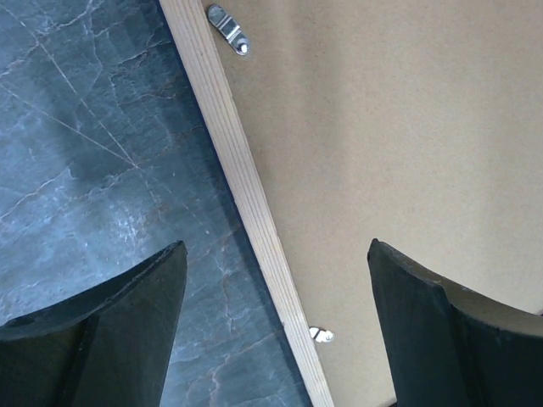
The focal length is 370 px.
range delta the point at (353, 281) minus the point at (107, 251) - 5.2 cm
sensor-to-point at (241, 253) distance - 21.3 cm
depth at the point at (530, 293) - 31.9 cm
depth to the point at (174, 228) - 19.4 cm
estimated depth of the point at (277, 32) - 16.4 cm
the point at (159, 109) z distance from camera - 16.9 cm
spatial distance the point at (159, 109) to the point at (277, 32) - 6.3 cm
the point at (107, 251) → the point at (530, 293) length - 34.6 cm
